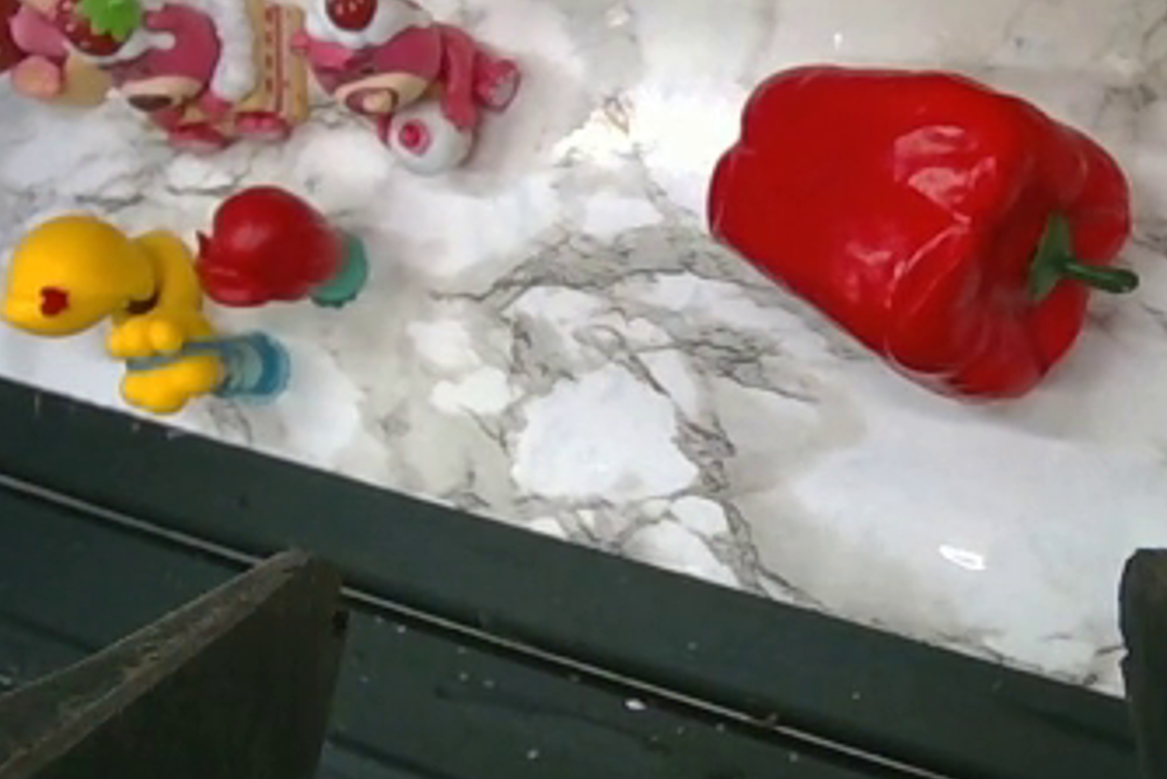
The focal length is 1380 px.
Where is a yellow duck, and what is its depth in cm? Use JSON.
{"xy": [82, 270], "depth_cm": 40.3}
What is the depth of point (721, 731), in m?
0.38
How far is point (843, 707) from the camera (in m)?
0.37
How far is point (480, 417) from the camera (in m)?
0.41
